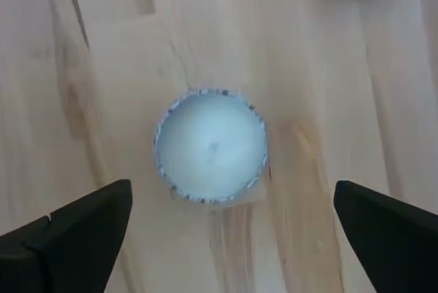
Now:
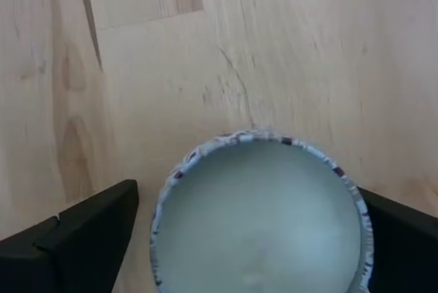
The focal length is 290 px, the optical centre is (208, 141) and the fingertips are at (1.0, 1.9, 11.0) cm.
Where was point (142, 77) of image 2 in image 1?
[118, 58]
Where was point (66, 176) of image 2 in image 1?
[70, 122]
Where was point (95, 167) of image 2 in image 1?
[89, 117]
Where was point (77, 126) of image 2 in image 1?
[75, 90]
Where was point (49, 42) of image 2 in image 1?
[51, 34]
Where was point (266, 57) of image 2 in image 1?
[196, 44]
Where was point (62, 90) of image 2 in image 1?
[62, 66]
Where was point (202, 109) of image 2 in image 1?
[159, 79]
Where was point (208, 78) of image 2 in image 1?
[162, 59]
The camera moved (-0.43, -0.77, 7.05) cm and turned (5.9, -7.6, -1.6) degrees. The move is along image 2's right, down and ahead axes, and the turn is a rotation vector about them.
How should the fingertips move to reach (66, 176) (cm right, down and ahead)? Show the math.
Match in image 1: (70, 122)
Lens distortion: small
Corrected for the turn = (70, 122) rotated by (-5.9, 7.6, 1.6) degrees = (115, 149)
Parallax in x = 115 - 66 = 49 px
Pixels from centre = 115 - 208 = -93 px
Depth = (focal length * move right - pixels from centre * move ahead) / parallax = (290 * (-0.43) - (-93) * 7.05) / 49 = (-124.7 - (-655.65)) / 49 = 530.95 / 49 = 10.8 cm
Right of the camera = (x - centre x) * depth / focal length = (66 - 208) * 10.8 / 290 = -5.3 cm
Down from the camera = (y - centre y) * depth / focal length = (176 - 141) * 10.8 / 290 = 1.3 cm
From the fingertips = (right, down, depth) - fingertips = (-5.3, 1.3, 10.8) - (1.0, 1.9, 11.0) = (-6.3, -0.6, -0.2) cm
Between the fingers? no
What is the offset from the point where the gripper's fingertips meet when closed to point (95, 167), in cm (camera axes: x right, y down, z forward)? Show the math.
Match in image 1: (89, 117)
Lens distortion: small
Corrected for the turn = (89, 117) rotated by (-5.9, 7.6, 1.6) degrees = (132, 145)
Parallax in x = 132 - 95 = 37 px
Pixels from centre = 132 - 208 = -76 px
Depth = (focal length * move right - pixels from centre * move ahead) / parallax = (290 * (-0.43) - (-76) * 7.05) / 37 = (-124.7 - (-535.8)) / 37 = 411.1 / 37 = 11.1 cm
Right of the camera = (x - centre x) * depth / focal length = (95 - 208) * 11.1 / 290 = -4.3 cm
Down from the camera = (y - centre y) * depth / focal length = (167 - 141) * 11.1 / 290 = 1.0 cm
From the fingertips = (right, down, depth) - fingertips = (-4.3, 1.0, 11.1) - (1.0, 1.9, 11.0) = (-5.3, -0.9, 0.1) cm
Between the fingers? no
